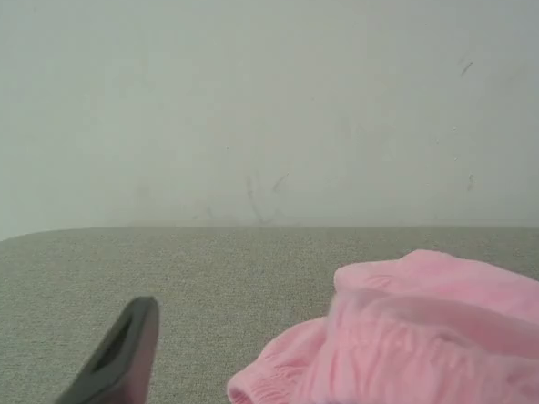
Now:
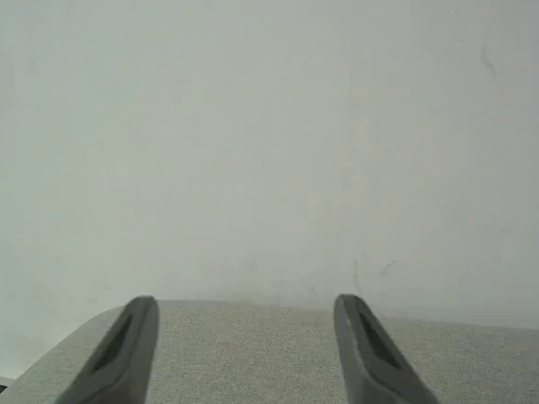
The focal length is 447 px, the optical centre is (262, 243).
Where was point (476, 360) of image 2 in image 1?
[355, 250]
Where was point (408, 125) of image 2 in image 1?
[287, 28]
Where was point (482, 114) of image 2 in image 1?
[357, 14]
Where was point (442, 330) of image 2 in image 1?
[325, 229]
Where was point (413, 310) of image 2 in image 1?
[307, 223]
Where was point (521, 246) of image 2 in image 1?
[400, 150]
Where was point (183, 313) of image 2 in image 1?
[66, 239]
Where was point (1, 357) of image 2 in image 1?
out of view
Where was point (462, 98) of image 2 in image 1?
out of view
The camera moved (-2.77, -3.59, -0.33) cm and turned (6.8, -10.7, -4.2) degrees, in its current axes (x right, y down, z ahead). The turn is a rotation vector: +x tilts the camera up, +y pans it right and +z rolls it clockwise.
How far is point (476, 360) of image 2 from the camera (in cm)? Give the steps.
Same point in image 1: (355, 250)
Lens distortion: small
Without the rotation = (355, 250) rotated by (-6.8, 10.7, 4.2) degrees = (445, 316)
Parallax in y = 316 − 360 = -44 px
Pixels from centre = 316 − 243 = 73 px
Depth = (focal length × move down − pixels from centre × move ahead) ÷ parallax = (447 × (-3.59) − 73 × (-0.33)) ÷ (-44) = (-1604.73 − (-24.09)) ÷ (-44) = -1580.64 ÷ (-44) = 35.9 cm
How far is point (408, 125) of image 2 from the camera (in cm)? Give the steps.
Same point in image 1: (287, 28)
Lens distortion: small
Without the rotation = (287, 28) rotated by (-6.8, 10.7, 4.2) degrees = (383, 90)
Parallax in y = 90 − 125 = -35 px
Pixels from centre = 90 − 243 = -153 px
Depth = (focal length × move down − pixels from centre × move ahead) ÷ parallax = (447 × (-3.59) − (-153) × (-0.33)) ÷ (-35) = (-1604.73 − 50.49) ÷ (-35) = -1655.22 ÷ (-35) = 47.3 cm
